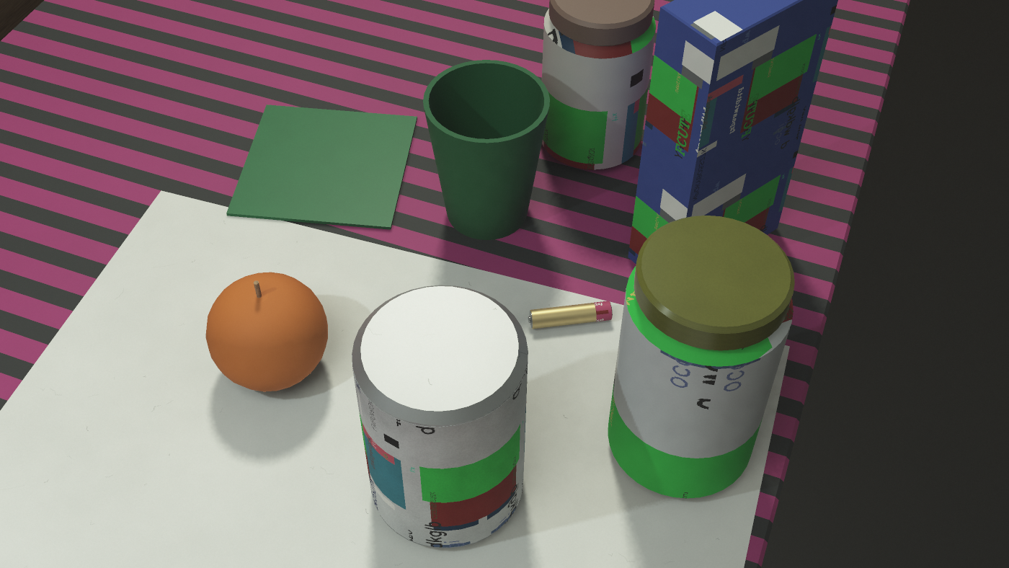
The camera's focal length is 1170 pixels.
Report the depth value at the cup at pixel x=486, y=166. A rough figure will do.
63 centimeters

Report the depth value at the box at pixel x=727, y=109. A rough figure will do.
56 centimeters

Report the depth value at the can at pixel x=442, y=413. A rough figure will do.
47 centimeters

Report the depth value at the jar at pixel x=597, y=79. A rough figure will do.
66 centimeters

